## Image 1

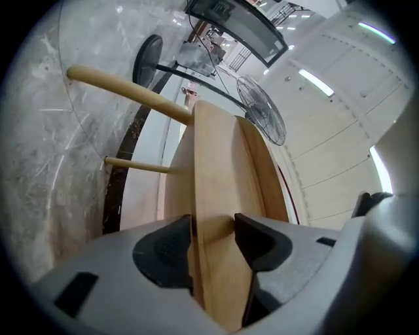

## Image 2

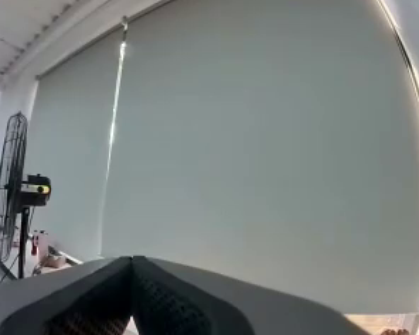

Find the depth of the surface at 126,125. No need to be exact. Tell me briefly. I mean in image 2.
I'd say 135 centimetres.
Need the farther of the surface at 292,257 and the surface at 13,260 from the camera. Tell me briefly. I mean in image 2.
That would be the surface at 13,260.
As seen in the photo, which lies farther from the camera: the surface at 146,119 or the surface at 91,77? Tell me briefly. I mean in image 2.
I'd go with the surface at 91,77.
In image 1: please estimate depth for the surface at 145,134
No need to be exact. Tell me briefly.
It's about 61 centimetres away.
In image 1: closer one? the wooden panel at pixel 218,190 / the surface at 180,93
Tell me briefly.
Should be the wooden panel at pixel 218,190.
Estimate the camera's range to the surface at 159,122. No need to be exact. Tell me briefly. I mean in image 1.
About 71 centimetres.
